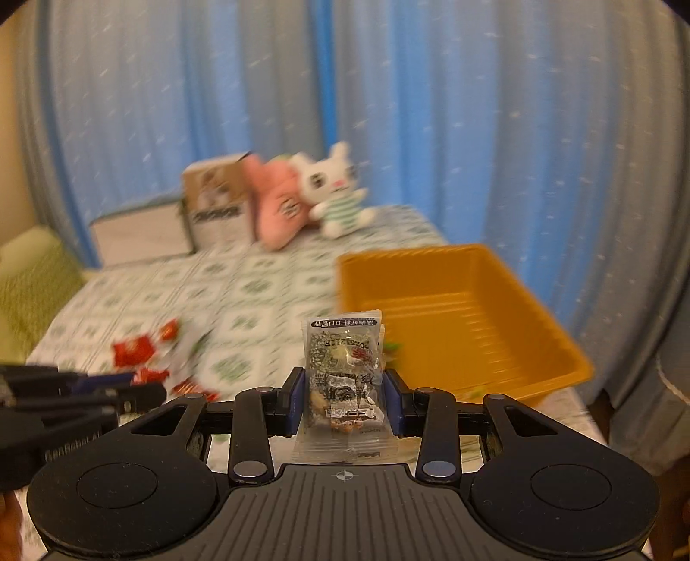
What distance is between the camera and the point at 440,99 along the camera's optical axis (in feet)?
2.218

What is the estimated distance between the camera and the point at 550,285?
2.986 ft

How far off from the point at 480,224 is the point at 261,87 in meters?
0.711

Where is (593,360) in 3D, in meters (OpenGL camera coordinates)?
(0.915, -0.225, -0.906)

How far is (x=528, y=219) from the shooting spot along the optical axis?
2.463 feet

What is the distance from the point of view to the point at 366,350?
14.2 centimetres

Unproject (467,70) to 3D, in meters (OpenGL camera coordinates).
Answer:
(0.310, 0.567, -0.614)

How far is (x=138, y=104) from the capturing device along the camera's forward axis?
752 millimetres

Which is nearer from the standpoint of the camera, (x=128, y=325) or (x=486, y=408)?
(x=486, y=408)

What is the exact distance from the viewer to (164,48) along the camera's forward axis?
2.140ft

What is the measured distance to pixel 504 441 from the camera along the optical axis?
6.3cm

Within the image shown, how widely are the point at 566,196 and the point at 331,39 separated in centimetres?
75.4

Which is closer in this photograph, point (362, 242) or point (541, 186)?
point (362, 242)

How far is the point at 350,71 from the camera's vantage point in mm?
626

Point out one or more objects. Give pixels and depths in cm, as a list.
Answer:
- packet (342,380): 13.4 cm

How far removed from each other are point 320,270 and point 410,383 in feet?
0.874

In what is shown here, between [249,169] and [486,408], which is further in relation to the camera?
[249,169]

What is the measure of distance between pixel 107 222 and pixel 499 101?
0.985 meters
